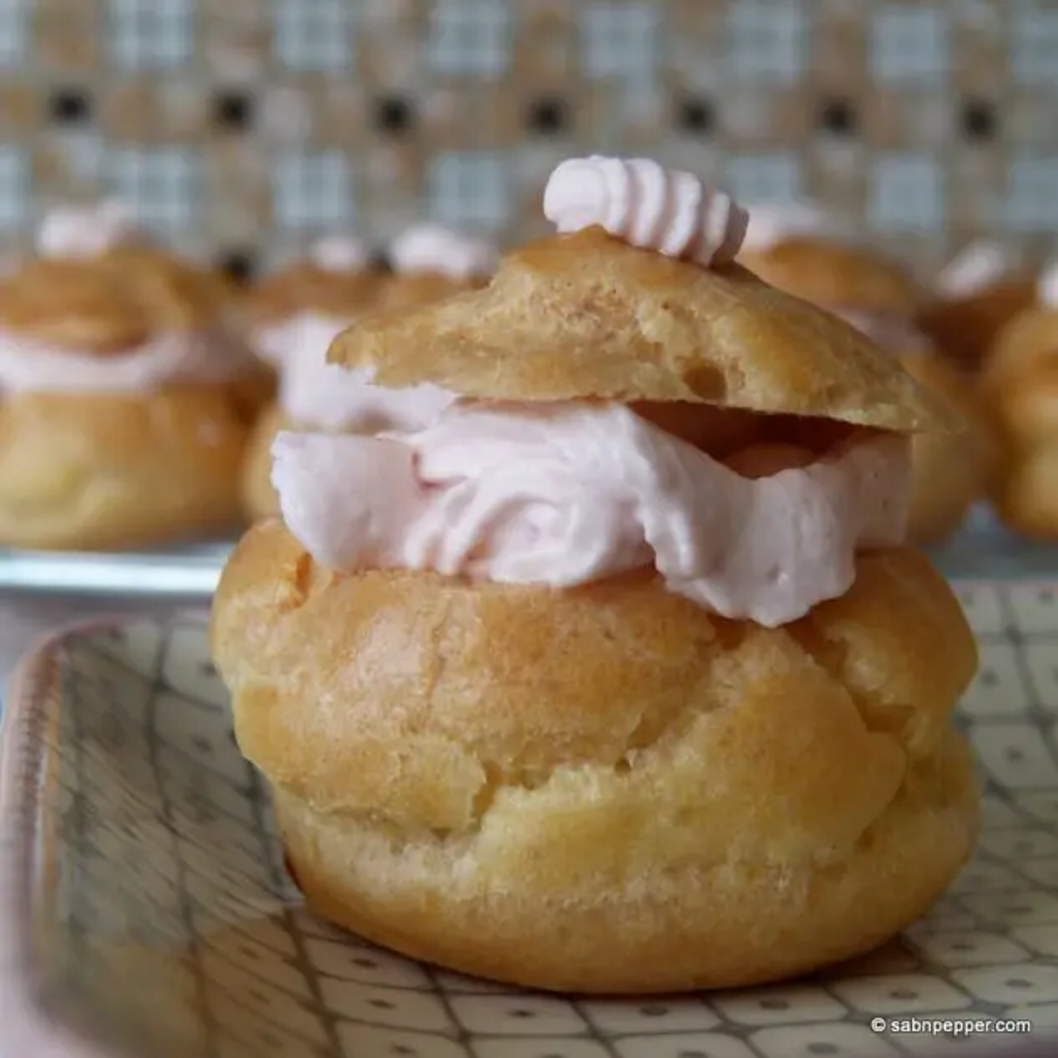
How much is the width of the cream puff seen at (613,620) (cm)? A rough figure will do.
roughly 6 centimeters

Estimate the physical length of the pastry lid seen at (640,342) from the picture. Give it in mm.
roughly 48 millimeters

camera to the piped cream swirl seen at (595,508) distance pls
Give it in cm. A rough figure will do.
roughly 19 centimeters

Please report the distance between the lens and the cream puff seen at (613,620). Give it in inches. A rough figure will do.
roughly 8 inches

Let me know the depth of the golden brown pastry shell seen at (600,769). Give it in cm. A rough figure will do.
roughly 19 centimeters

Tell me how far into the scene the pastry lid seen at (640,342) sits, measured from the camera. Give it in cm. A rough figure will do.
roughly 19 centimeters

